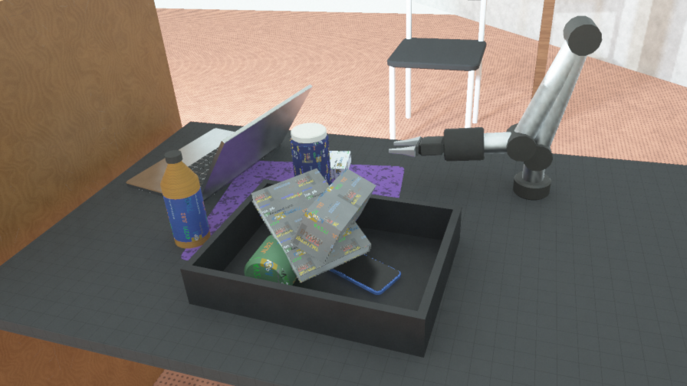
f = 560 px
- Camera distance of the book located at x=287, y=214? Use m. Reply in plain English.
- The book located at x=287, y=214 sits about 0.945 m away.
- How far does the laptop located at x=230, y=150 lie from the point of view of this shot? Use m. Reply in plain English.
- I'd estimate 1.123 m.
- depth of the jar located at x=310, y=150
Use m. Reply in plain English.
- Estimated at 1.142 m.
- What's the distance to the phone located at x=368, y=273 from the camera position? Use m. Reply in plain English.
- That's 0.959 m.
